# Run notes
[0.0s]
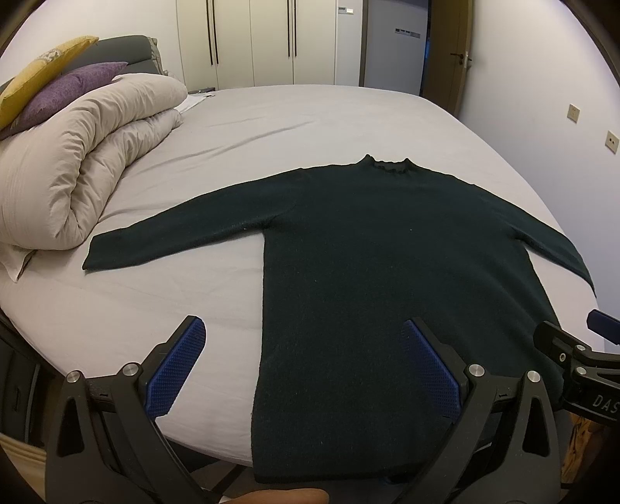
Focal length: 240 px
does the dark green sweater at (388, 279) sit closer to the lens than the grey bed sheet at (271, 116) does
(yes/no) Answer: Yes.
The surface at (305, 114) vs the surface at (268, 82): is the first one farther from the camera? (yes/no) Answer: No.
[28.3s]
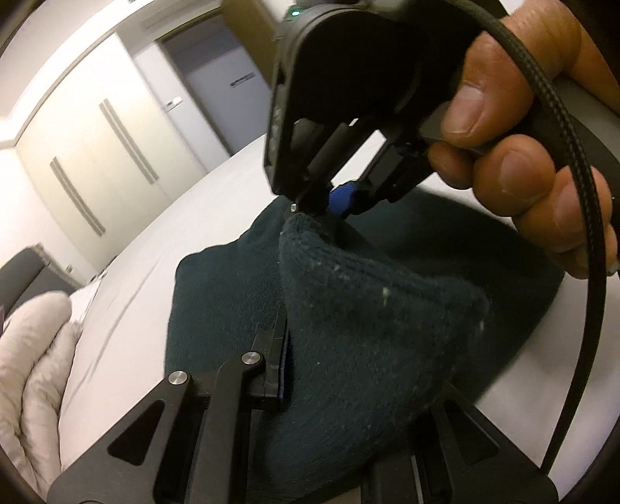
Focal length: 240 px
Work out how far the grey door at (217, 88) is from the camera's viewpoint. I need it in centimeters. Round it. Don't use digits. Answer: One hundred ninety-one centimetres.
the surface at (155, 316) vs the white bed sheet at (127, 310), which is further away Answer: The white bed sheet at (127, 310).
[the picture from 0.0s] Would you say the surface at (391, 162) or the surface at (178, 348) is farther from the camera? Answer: The surface at (391, 162).
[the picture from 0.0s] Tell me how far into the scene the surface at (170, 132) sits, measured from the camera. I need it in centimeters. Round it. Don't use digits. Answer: Seventy-one centimetres.
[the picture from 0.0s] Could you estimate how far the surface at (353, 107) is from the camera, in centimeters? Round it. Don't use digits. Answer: Eighty-three centimetres.
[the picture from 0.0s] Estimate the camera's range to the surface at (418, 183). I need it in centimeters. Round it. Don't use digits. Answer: Forty-six centimetres.
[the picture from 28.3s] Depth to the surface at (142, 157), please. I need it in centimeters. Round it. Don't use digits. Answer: One hundred forty-seven centimetres.
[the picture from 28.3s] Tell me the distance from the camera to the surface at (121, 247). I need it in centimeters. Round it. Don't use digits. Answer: One hundred fifty-four centimetres.
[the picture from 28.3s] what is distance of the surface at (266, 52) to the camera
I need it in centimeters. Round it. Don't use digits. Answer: One hundred forty-five centimetres.
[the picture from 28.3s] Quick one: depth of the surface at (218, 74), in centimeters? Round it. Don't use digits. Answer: One hundred eighty-five centimetres.
